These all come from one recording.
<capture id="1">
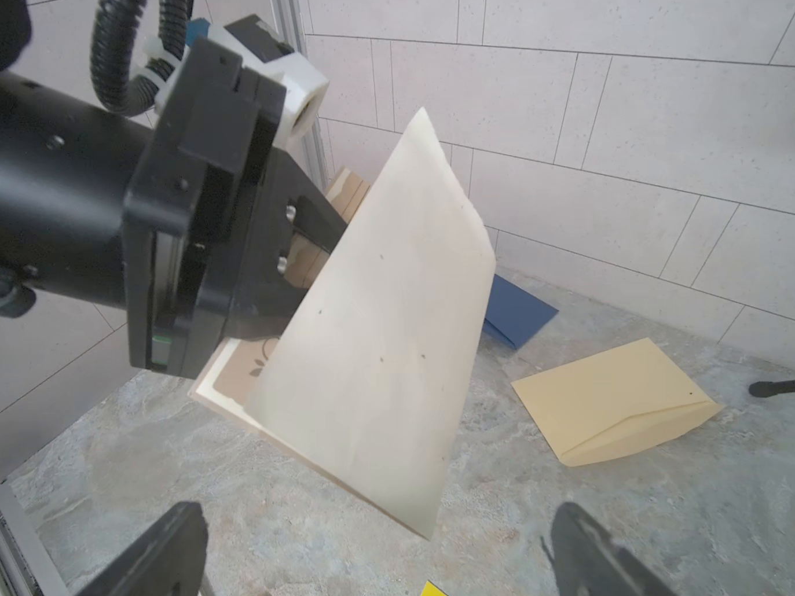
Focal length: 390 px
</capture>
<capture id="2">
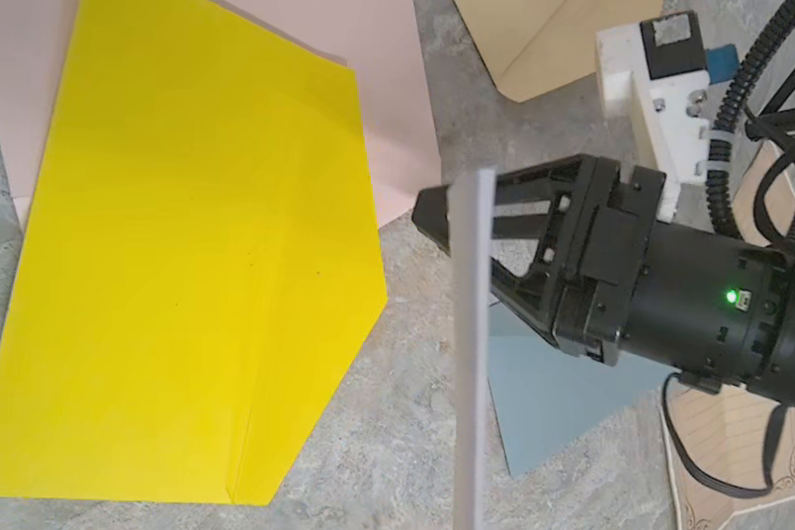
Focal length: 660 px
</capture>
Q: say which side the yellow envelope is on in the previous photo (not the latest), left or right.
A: Right
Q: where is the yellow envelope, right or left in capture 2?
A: Left
